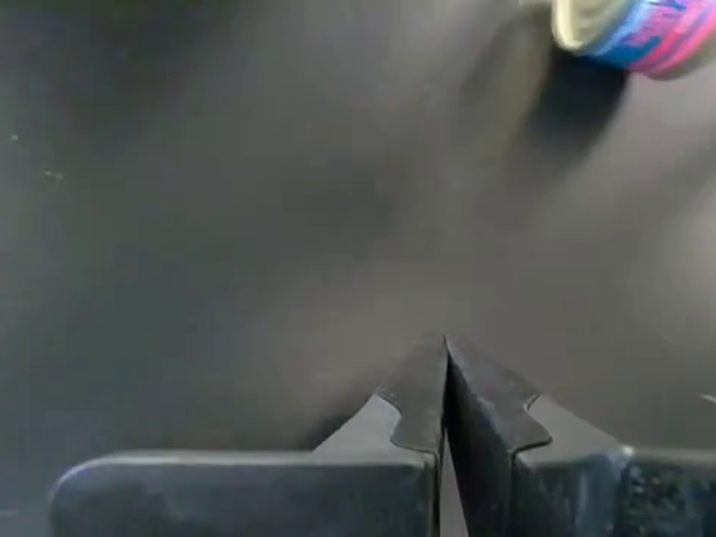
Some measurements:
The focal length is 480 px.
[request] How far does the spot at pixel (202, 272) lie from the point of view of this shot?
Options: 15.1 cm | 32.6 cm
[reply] 15.1 cm
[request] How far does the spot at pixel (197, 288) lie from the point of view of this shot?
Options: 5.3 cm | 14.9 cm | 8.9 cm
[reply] 14.9 cm
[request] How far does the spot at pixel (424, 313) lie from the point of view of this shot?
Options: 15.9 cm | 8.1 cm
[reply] 15.9 cm
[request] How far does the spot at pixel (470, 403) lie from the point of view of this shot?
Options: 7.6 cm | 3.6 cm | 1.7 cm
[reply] 7.6 cm
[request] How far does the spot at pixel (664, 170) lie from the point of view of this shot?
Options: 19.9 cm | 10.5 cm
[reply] 19.9 cm
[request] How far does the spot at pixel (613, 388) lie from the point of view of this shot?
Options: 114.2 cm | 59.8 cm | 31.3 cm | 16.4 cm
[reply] 16.4 cm
